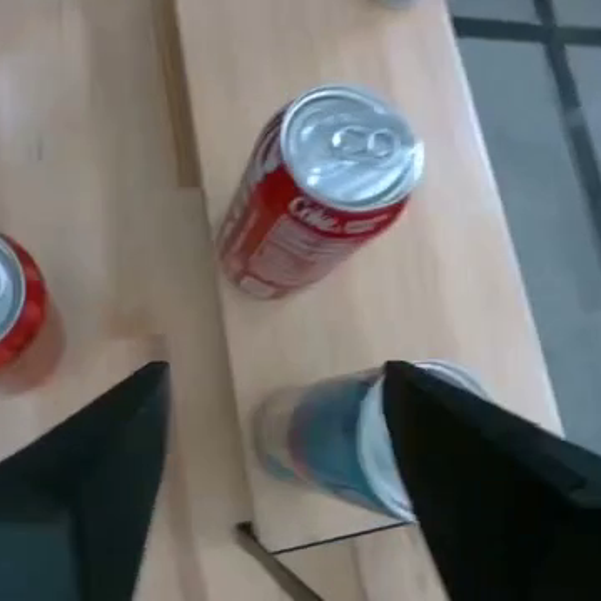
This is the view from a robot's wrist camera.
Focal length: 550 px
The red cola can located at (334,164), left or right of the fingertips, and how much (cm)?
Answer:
right 2.5 centimetres
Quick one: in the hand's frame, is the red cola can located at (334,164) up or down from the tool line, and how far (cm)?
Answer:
up 3.1 centimetres
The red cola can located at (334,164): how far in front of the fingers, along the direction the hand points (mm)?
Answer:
110 millimetres
